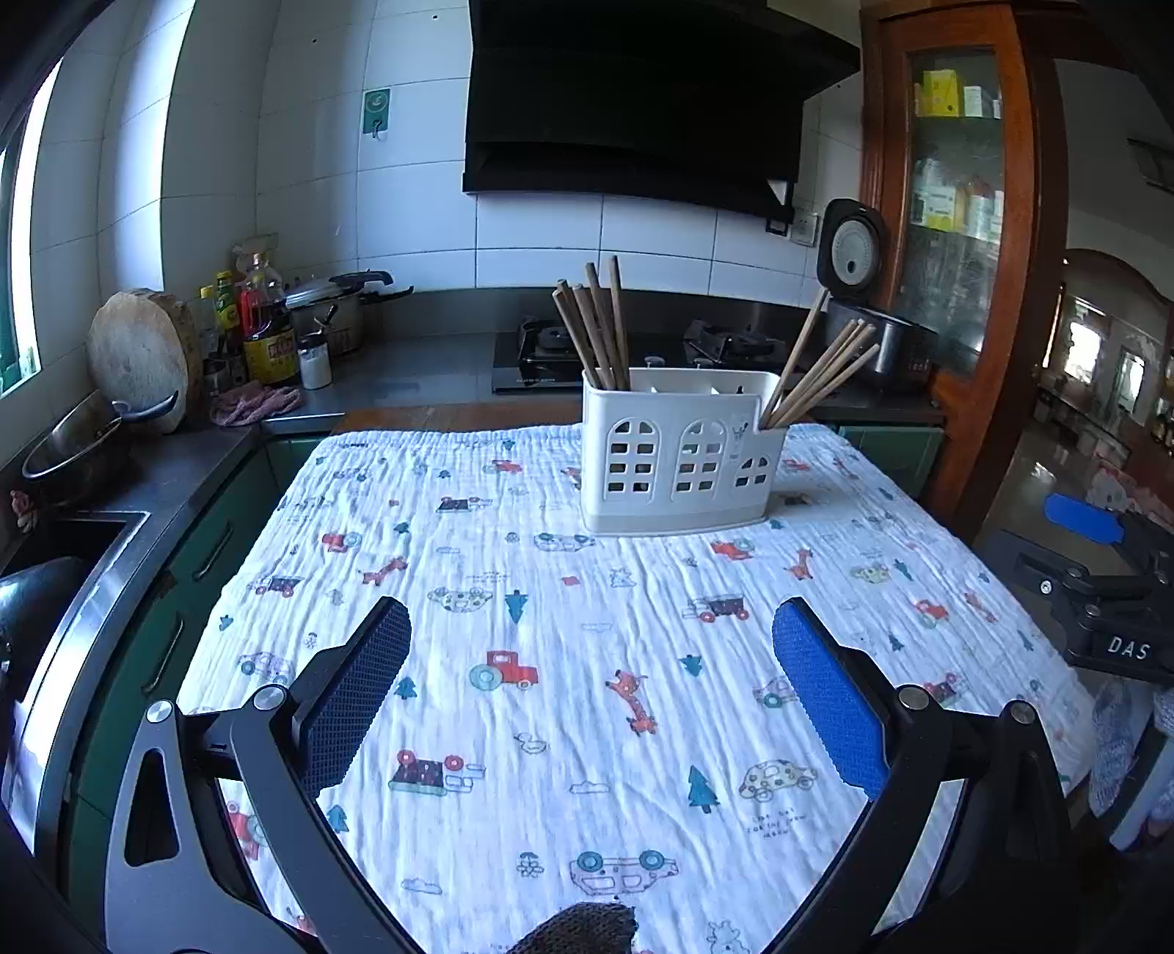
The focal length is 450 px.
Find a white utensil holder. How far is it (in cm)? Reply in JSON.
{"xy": [679, 455], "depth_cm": 38.1}
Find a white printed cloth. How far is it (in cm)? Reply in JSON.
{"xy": [593, 723], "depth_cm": 25.0}
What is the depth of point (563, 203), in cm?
101.4
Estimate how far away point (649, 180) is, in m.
0.963
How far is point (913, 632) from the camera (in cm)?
30.3
